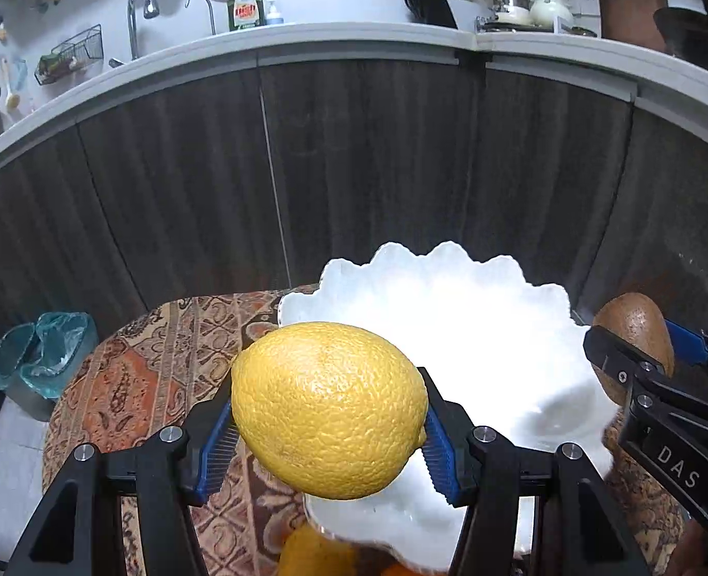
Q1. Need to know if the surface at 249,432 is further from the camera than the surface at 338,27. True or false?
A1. false

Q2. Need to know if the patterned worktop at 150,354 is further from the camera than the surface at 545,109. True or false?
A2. false

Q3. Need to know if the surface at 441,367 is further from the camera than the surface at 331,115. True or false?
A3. false

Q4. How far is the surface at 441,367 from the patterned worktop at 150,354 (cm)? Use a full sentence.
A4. The distance of the surface at 441,367 from the patterned worktop at 150,354 is about 29.7 cm.

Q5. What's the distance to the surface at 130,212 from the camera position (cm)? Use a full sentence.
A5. From the lens, the surface at 130,212 is about 54.8 cm away.

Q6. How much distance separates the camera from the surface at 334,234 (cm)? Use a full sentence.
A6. The surface at 334,234 is at a depth of 70.6 cm.

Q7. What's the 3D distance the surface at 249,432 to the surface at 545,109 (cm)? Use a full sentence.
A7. In the real scene, the surface at 249,432 and the surface at 545,109 are separated by 55.8 cm, point to point.

